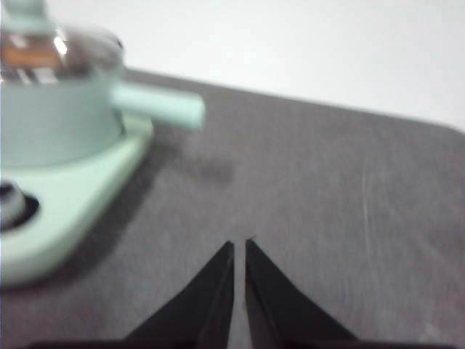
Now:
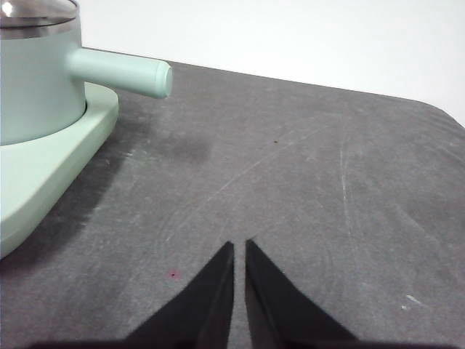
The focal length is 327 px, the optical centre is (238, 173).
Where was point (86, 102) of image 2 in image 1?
[123, 126]
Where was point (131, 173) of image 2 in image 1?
[160, 193]
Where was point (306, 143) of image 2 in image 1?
[328, 167]
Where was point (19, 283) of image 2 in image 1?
[60, 296]
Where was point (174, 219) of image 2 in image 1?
[200, 240]
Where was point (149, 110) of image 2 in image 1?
[178, 131]
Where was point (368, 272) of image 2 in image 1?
[387, 301]
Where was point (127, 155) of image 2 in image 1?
[157, 177]
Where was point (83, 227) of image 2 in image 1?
[117, 245]
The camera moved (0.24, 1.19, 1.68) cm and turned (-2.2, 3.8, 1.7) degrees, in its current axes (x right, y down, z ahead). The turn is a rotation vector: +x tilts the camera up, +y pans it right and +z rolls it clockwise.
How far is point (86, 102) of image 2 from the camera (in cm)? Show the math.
Same point in image 1: (123, 126)
Lens distortion: small
Corrected for the turn = (123, 126) rotated by (2.2, -3.8, -1.7) degrees = (96, 116)
Parallax in y = 116 - 102 = 14 px
Pixels from centre = 116 - 173 = -57 px
Depth = (focal length * move down - pixels from centre * move ahead) / parallax = (327 * 1.19 - (-57) * 1.68) / 14 = (389.13 - (-95.76)) / 14 = 484.89 / 14 = 34.6 cm
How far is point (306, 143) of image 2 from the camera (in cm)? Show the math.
Same point in image 1: (328, 167)
Lens distortion: small
Corrected for the turn = (328, 167) rotated by (2.2, -3.8, -1.7) degrees = (305, 152)
Parallax in y = 152 - 143 = 9 px, too small to triangulate
Estimated depth ≈ 46.9 cm
